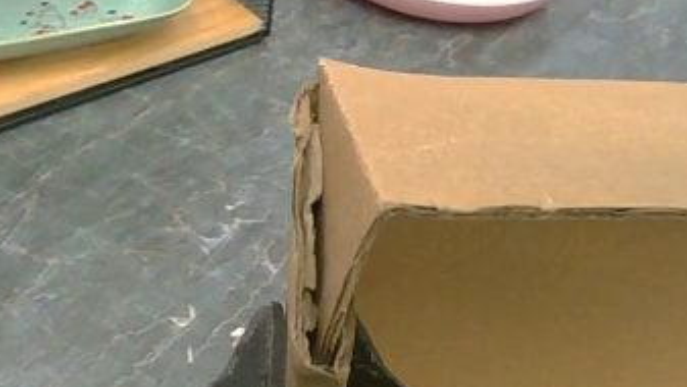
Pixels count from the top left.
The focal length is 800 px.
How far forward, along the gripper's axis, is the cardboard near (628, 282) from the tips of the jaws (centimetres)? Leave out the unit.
1.7
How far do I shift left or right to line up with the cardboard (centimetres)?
right 6.7
